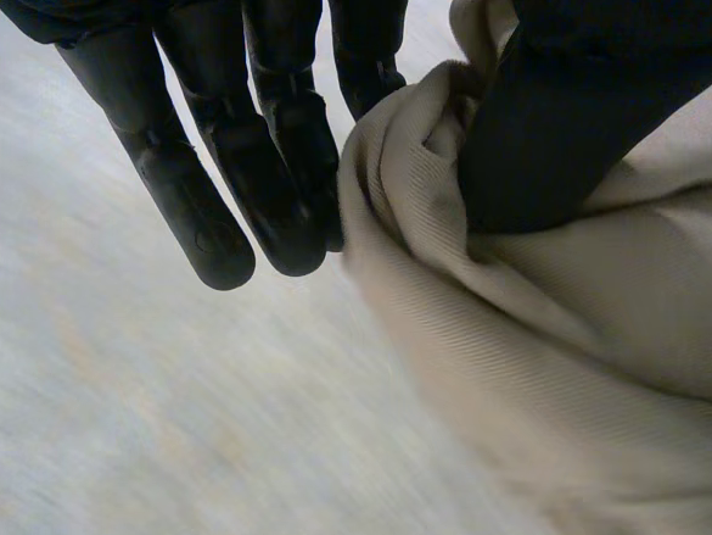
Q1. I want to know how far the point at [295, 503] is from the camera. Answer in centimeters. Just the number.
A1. 50.6

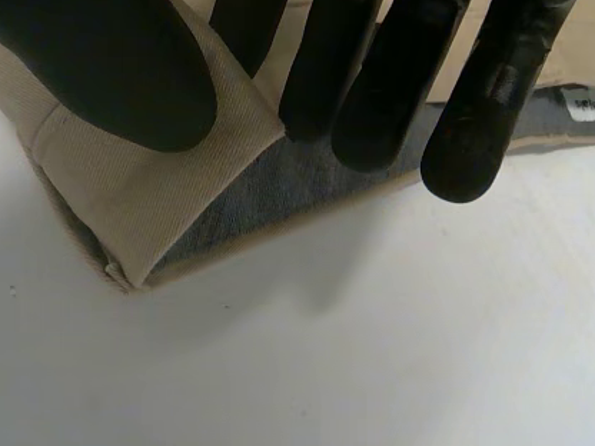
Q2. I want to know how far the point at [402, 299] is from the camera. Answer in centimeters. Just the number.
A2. 18.2

